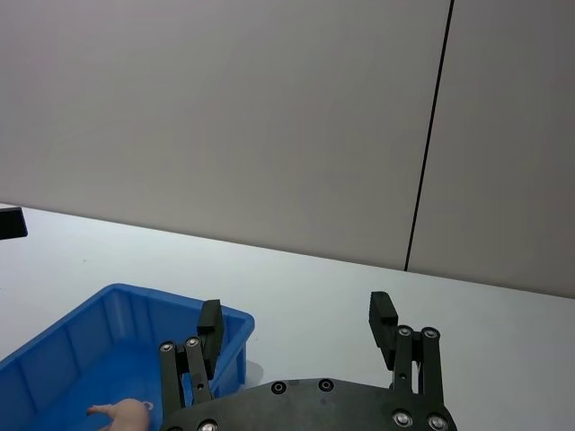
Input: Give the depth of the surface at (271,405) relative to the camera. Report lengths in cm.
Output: 11
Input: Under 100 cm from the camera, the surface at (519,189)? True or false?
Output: true
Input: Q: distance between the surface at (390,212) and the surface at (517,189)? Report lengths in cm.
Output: 17
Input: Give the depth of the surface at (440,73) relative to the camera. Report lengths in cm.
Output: 46
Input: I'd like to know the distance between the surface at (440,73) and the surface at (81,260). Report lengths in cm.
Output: 61
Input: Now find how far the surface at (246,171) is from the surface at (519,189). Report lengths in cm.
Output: 41
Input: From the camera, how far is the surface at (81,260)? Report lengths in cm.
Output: 58
